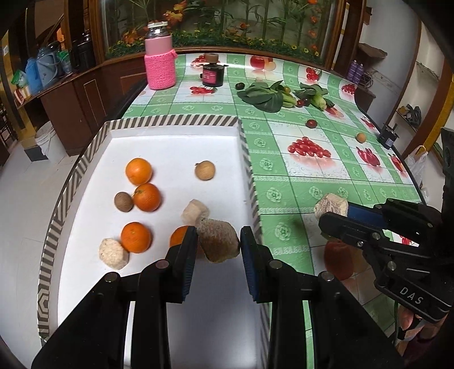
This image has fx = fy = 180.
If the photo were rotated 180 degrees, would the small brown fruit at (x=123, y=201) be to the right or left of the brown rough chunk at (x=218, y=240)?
right

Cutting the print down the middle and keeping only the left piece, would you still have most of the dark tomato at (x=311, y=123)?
no

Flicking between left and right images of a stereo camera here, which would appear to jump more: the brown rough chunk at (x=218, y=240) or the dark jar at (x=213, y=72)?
the brown rough chunk

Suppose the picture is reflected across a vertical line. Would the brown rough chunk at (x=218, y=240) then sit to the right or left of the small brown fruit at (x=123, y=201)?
left

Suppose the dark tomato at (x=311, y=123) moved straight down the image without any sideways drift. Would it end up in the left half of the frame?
no

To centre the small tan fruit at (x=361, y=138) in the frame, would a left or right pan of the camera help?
right

